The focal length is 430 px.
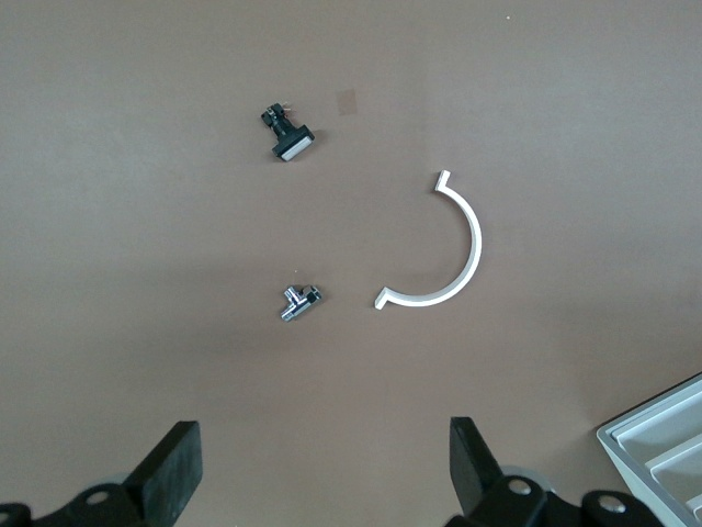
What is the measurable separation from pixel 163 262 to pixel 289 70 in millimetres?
297

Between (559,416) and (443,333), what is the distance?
0.680 feet

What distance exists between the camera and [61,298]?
58.1 centimetres

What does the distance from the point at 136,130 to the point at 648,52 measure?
63.4 cm

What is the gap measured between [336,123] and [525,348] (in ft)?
1.274

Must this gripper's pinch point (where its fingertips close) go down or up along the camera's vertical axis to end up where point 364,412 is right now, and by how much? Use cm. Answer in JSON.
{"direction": "down", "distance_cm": 14.1}

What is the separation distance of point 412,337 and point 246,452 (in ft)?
0.976

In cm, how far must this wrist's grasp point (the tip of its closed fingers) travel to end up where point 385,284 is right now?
40.5

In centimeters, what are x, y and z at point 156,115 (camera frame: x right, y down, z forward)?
(-25.0, -19.2, 53.3)

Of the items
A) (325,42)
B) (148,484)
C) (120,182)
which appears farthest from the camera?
(120,182)

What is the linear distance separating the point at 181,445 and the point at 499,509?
95 millimetres

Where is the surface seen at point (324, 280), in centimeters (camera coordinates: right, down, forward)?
(-4.0, 1.6, 56.6)

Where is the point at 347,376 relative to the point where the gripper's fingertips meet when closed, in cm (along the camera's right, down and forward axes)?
(0.0, 8.7, 42.6)

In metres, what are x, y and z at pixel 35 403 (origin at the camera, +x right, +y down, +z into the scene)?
(-0.462, 0.196, 0.611)

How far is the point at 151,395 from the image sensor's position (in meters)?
0.604

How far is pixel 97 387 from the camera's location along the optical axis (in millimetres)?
604

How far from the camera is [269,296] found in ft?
1.877

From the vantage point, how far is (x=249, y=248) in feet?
1.840

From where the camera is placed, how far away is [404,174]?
0.537 meters

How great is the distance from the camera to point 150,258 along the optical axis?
22.34 inches

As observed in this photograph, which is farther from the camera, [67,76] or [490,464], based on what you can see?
[67,76]

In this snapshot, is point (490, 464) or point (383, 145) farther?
point (383, 145)

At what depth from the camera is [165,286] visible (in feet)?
1.882

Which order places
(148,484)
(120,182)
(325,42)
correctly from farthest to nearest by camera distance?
(120,182) > (325,42) > (148,484)

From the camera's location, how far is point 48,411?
61.3 centimetres

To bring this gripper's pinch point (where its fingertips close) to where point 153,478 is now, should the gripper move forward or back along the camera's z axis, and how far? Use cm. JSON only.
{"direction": "back", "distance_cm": 5.0}

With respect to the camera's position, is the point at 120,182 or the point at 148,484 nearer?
the point at 148,484
